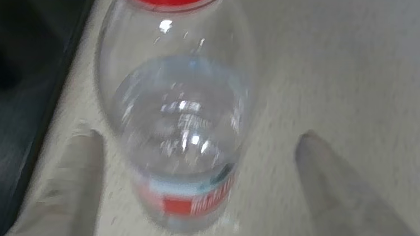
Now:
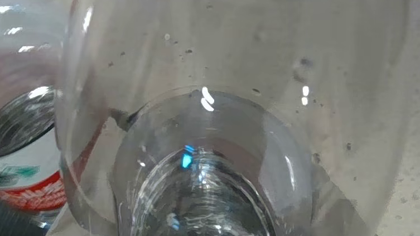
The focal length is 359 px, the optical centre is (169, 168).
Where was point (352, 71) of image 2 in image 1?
out of view
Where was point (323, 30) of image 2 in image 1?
out of view
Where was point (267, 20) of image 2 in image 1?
out of view
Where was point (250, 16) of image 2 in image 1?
out of view
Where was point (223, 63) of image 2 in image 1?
out of view
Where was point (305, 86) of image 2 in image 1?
out of view
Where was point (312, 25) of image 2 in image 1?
out of view
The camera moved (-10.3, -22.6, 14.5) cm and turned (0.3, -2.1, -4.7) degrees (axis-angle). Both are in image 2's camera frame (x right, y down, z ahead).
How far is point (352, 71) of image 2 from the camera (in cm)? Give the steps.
In image 1: out of view, so can't triangulate
Depth: about 25.6 cm
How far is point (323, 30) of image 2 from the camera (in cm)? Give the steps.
In image 1: out of view, so can't triangulate
Depth: about 26.8 cm
